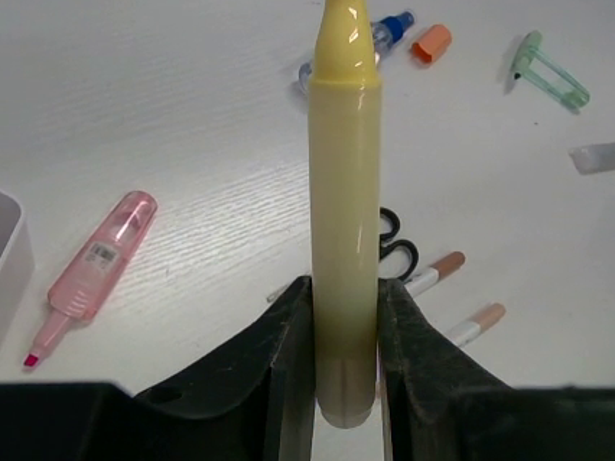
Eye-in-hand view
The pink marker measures 1.0 inches across.
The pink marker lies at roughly 12.3 inches from the camera.
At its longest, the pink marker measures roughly 4.5 inches.
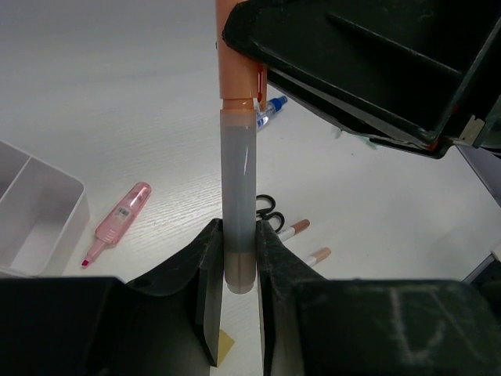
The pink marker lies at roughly 13.4 inches from the camera.
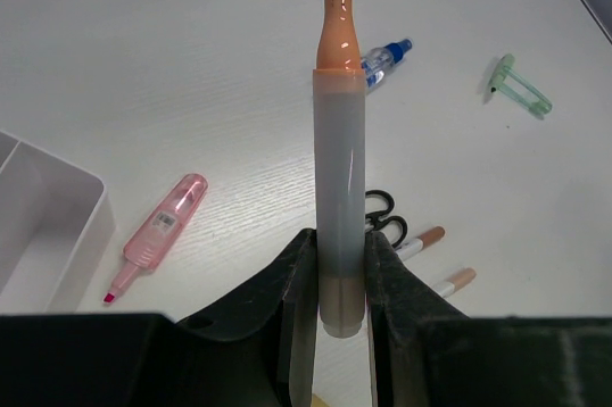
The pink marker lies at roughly 13.1 inches from the camera.
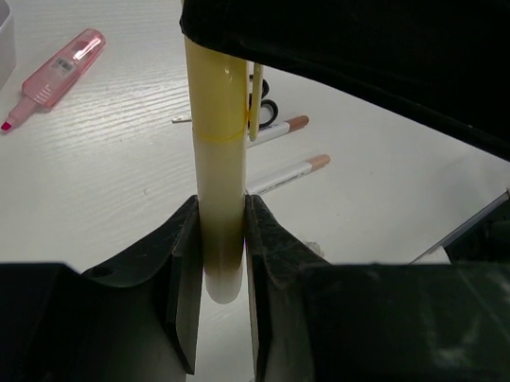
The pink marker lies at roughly 11.5 inches from the camera.
